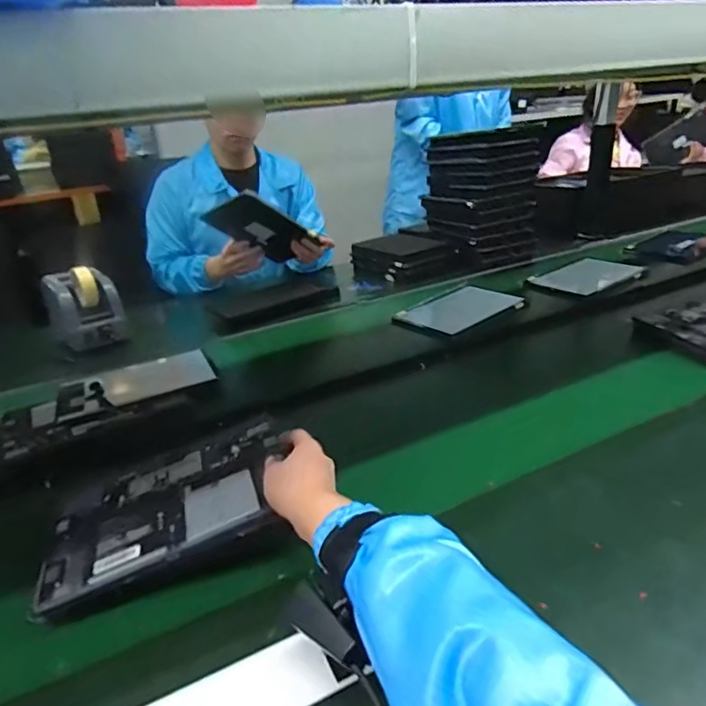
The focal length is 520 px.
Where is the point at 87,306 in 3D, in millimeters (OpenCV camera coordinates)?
(-548, -97, 1078)

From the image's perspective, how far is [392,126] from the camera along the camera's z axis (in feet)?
6.299

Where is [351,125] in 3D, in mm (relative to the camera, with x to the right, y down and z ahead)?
(-4, -762, 1748)

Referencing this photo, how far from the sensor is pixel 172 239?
1.392 meters

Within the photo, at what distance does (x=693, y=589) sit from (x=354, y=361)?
0.809 m

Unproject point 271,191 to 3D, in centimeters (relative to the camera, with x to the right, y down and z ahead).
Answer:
(-22.3, -44.2, 143.5)

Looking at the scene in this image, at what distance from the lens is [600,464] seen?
583 mm

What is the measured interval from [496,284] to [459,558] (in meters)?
0.969

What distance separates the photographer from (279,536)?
1.639ft

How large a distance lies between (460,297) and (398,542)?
33.55 inches

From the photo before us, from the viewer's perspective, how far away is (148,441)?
33.89 inches

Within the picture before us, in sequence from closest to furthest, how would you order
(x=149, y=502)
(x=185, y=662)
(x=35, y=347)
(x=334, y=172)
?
1. (x=185, y=662)
2. (x=149, y=502)
3. (x=35, y=347)
4. (x=334, y=172)

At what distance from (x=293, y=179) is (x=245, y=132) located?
0.220 metres

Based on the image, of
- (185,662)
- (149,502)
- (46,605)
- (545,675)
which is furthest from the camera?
(149,502)

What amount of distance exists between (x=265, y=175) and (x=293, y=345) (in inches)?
22.73

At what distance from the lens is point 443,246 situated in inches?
51.77

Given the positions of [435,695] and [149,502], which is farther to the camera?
[149,502]

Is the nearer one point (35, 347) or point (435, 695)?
point (435, 695)

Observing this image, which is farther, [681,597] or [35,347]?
[35,347]

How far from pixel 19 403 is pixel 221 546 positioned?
1.777ft

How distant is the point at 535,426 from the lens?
0.679m

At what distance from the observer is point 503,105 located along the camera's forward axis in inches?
77.33

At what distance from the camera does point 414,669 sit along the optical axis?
28.4cm
